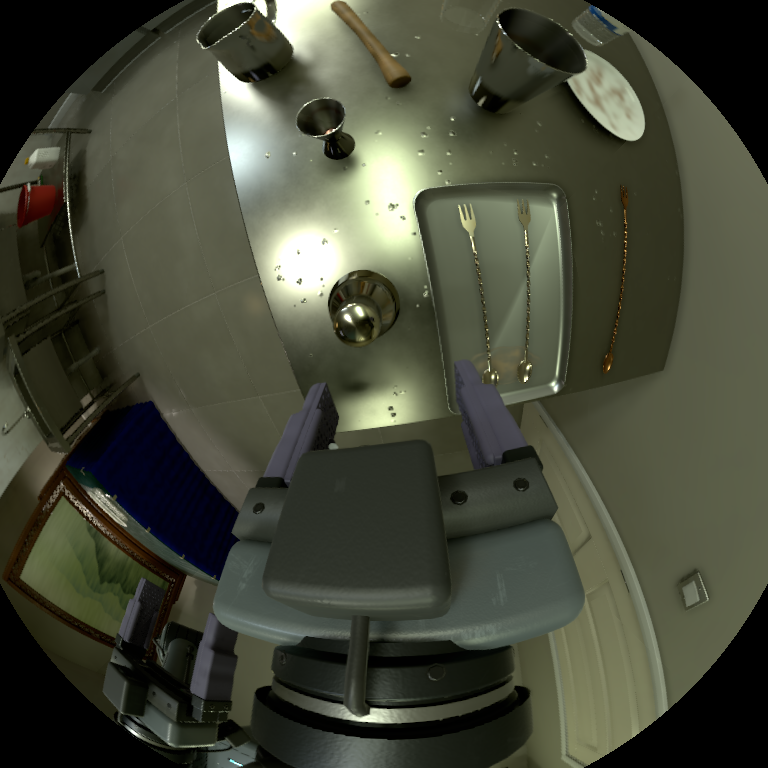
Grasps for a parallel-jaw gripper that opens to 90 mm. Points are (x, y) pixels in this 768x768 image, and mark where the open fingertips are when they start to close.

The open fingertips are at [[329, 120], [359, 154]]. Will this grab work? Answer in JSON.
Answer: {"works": true}

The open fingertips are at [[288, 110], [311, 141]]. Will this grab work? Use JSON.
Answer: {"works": false, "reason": "misses"}

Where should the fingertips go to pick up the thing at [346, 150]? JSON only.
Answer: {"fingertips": [[313, 142], [364, 129]]}

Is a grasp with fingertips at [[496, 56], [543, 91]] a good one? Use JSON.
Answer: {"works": false, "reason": "finger_hits_object"}

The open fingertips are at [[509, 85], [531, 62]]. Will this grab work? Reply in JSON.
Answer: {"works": true}

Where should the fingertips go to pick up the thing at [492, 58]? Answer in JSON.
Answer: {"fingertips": [[474, 37], [559, 96]]}

